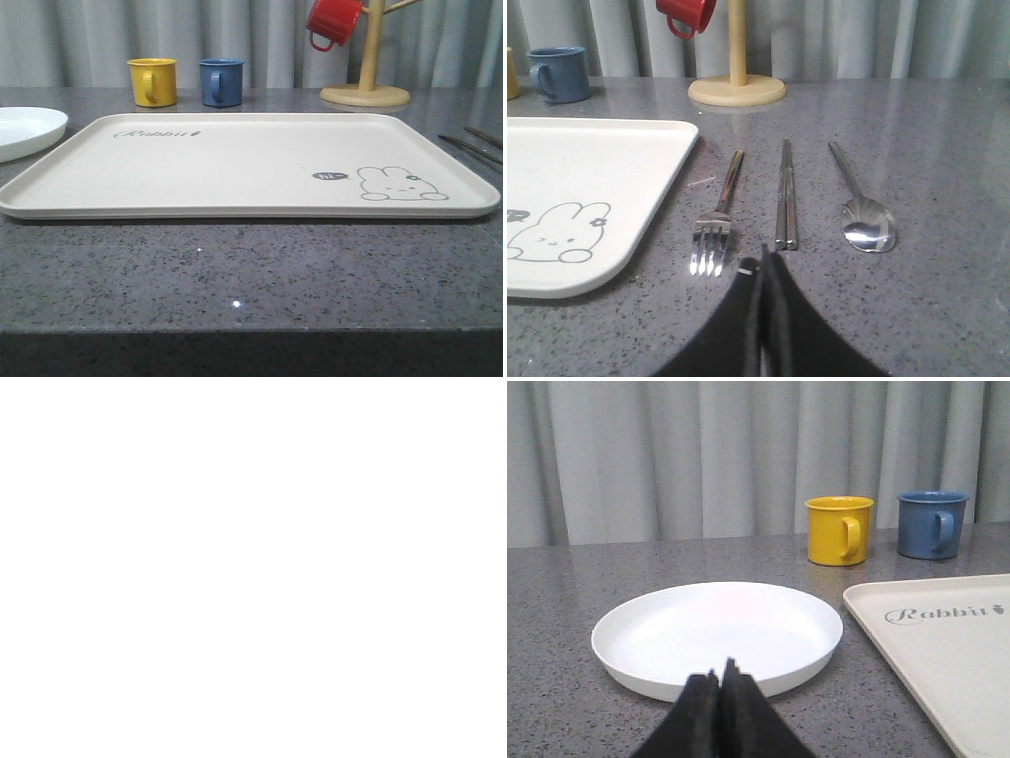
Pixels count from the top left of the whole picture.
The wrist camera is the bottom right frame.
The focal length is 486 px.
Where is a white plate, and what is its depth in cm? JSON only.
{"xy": [717, 634], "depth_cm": 40.7}
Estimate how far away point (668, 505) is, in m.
0.731
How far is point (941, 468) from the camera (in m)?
0.710
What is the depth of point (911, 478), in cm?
69.7
